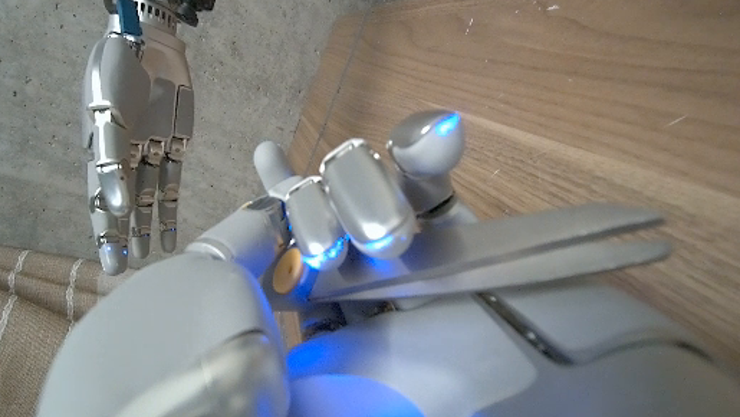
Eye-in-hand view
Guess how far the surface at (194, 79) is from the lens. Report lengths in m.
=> approximately 0.694 meters
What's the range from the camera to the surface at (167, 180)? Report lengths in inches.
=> approximately 12.2 inches
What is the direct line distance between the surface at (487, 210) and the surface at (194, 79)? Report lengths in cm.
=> approximately 71.7 centimeters
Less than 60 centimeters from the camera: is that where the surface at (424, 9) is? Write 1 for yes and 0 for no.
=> 1
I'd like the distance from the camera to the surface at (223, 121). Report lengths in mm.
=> approximately 746 millimeters
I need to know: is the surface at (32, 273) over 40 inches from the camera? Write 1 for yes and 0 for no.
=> 0
